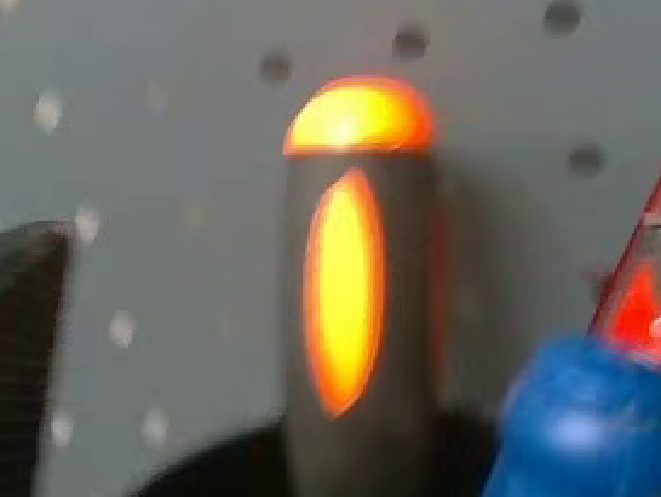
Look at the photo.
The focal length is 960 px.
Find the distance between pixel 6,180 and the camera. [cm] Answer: 22 centimeters
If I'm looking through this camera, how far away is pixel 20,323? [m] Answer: 0.08 meters
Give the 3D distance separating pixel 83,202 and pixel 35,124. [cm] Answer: 2 centimeters
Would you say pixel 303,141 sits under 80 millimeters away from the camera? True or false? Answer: False
